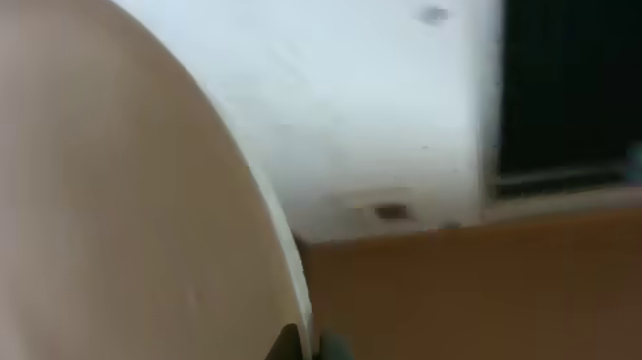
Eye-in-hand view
Question: What depth does the camera see pixel (359,92) at?
Answer: approximately 47.7 centimeters

Question: How far away from the viewer does pixel (383,331) sit?
Answer: approximately 66.3 centimeters

Question: Tell me how far into the scene pixel (573,7) sits, measured from the camera.
Answer: approximately 39.3 centimeters

Question: Estimate the camera's range to pixel (98,303).
Answer: approximately 13.2 centimeters

Question: which is nearer, pixel (543,309) or pixel (467,73)
Answer: pixel (467,73)

Question: Let me know the depth of pixel (199,304).
Answer: approximately 12.1 centimeters

Question: How far off is pixel (199,304) from pixel (383,331)?
Answer: approximately 59.3 centimeters

